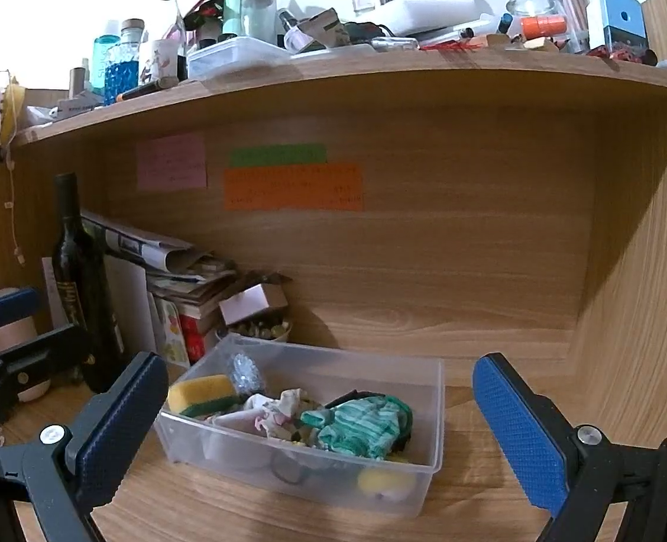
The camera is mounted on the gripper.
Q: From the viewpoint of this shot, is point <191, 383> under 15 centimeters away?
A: No.
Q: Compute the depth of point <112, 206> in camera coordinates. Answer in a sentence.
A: It's roughly 59.0 centimeters from the lens.
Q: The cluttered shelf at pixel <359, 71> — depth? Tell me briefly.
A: About 23.2 centimeters from the camera.
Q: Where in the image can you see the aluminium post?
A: No aluminium post in view, so I can't say.
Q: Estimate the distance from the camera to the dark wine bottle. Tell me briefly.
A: About 37.7 centimeters.
